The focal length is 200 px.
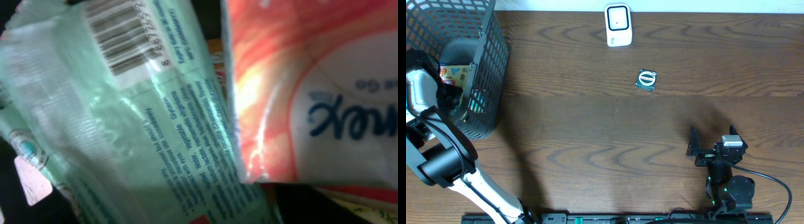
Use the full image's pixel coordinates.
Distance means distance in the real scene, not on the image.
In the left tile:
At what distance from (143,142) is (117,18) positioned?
35 mm

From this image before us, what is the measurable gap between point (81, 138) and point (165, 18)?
40mm

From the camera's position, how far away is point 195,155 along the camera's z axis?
5.8 cm

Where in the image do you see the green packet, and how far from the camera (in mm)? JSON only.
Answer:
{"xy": [125, 125], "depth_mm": 56}

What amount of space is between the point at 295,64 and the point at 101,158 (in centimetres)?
6.0

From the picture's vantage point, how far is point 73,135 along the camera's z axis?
0.06 meters

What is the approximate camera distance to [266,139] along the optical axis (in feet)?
0.20

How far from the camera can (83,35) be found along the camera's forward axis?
2.20 inches

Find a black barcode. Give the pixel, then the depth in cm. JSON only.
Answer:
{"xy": [119, 37], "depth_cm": 5.5}

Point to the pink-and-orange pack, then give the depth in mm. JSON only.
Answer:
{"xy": [298, 62], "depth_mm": 56}

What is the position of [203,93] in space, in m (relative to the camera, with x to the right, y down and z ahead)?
(0.001, -0.005, 0.057)

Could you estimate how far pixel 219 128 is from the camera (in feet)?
0.19

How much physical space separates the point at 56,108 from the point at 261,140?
6.0 centimetres

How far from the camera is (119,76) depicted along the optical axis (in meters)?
0.06

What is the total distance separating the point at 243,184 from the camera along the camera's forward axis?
0.06m

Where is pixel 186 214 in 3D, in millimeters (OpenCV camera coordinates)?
(-4, 30, 59)

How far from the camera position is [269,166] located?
0.06 metres
